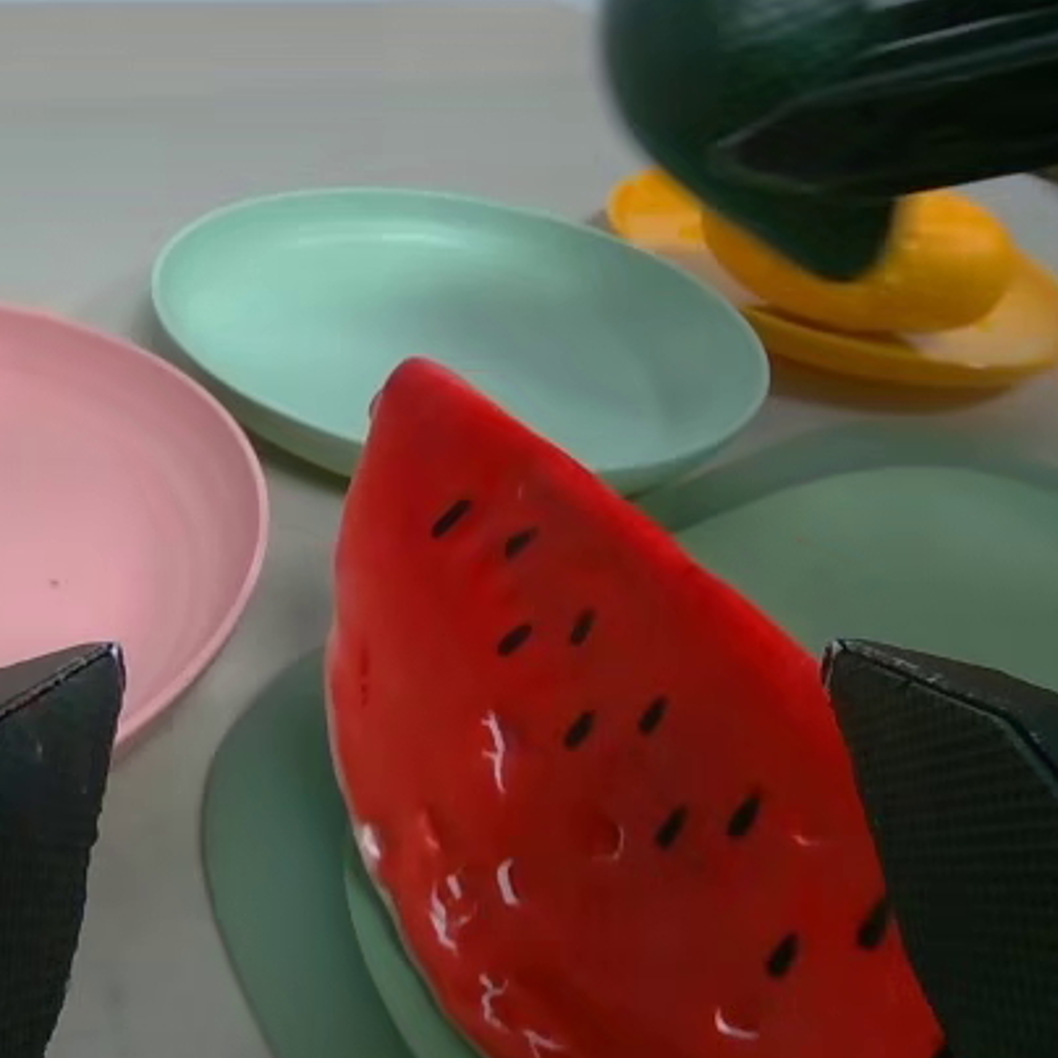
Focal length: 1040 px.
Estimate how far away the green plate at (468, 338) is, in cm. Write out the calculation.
Physical size ≈ 18.4 cm
Endpoints: (158, 318), (764, 357)
Size in the image = sqrt((764 - 158)^2 + (357 - 318)^2) = 607 px
Distance from the camera = focal length * physical size / size in the image = 1040 * 18.4 / 607 = 31.5 cm
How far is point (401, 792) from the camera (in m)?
0.166
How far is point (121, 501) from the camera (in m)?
0.250
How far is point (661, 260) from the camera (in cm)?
36.6
